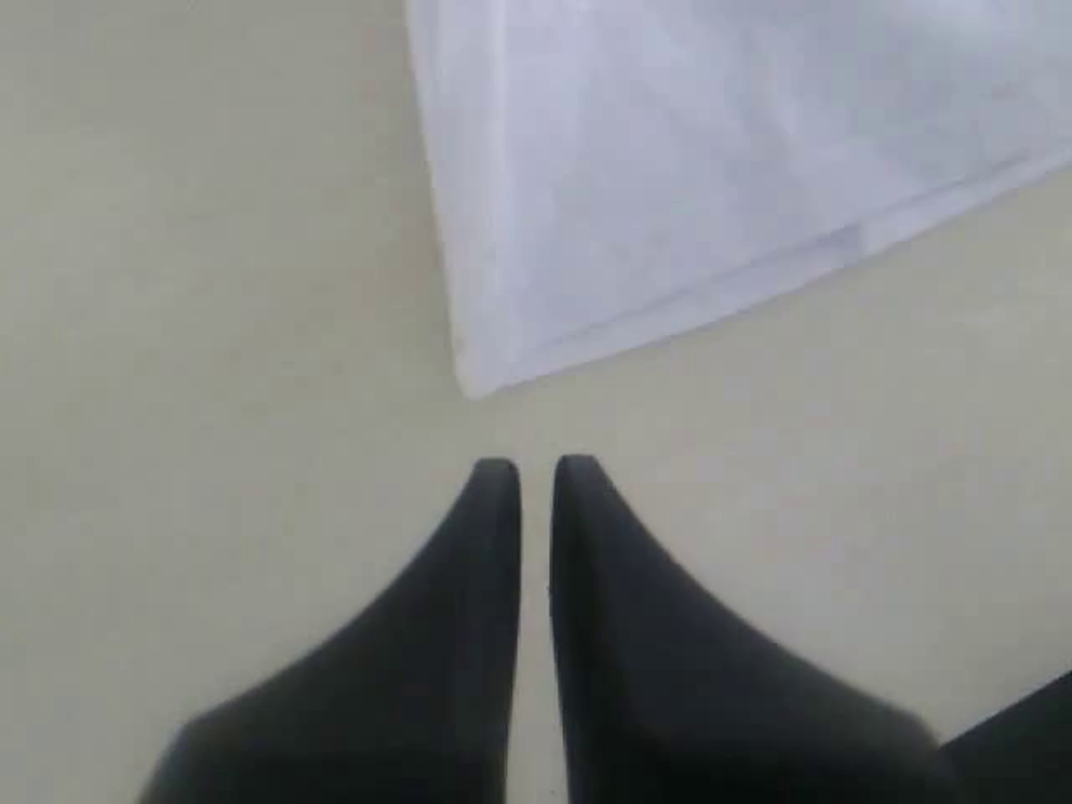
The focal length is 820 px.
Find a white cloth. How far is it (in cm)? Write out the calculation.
Position in the image: (654, 166)
Edge pixels: (436, 197), (990, 197)
Size in the image = 990 - 436 = 554 px
True size ~ 15.2 cm
Distance from the camera = focal length * true size / size in the image = 820 * 15.2 / 554 = 22.5 cm
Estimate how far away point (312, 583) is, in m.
0.206
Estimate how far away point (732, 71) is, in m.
0.207
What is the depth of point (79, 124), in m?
0.181
